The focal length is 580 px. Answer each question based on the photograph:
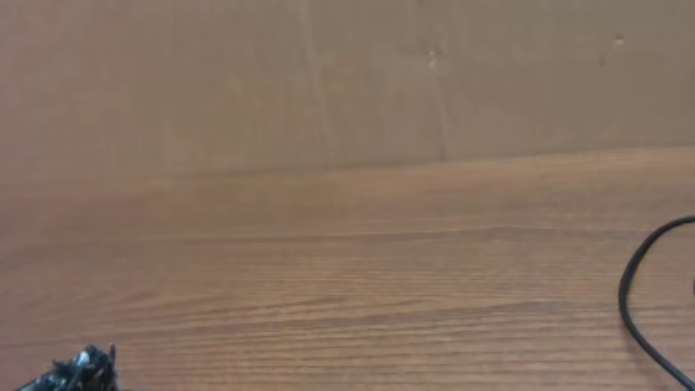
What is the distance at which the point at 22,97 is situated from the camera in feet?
2.856

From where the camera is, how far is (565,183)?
0.544m

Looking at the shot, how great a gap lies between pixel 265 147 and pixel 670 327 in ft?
1.729

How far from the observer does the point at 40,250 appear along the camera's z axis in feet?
2.298

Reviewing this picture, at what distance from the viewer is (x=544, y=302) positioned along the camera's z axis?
0.399m

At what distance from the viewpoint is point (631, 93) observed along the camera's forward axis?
0.552 metres

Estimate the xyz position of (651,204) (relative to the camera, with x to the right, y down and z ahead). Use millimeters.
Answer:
(263, 8, 474)

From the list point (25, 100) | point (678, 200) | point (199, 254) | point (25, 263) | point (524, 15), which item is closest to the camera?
point (678, 200)

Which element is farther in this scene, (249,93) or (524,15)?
(249,93)

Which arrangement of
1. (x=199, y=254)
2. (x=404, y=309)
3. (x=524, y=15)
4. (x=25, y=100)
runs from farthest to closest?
(x=25, y=100)
(x=199, y=254)
(x=524, y=15)
(x=404, y=309)

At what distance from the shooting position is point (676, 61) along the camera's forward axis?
523 mm

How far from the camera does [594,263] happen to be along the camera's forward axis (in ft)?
1.389

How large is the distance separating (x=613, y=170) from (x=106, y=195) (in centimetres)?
64.7

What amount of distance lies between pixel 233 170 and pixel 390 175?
234 millimetres

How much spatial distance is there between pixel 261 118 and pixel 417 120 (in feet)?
0.658

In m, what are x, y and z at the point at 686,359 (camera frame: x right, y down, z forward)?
(0.199, 0.097, 0.320)

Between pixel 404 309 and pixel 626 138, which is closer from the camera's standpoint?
pixel 404 309

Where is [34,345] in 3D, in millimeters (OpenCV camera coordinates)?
(-256, 123, 518)

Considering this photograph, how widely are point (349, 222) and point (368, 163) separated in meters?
0.143

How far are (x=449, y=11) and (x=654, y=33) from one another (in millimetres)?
205

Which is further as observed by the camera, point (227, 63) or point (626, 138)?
point (227, 63)

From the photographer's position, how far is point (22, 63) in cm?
84.1

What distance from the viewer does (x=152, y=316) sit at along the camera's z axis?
1.677 ft
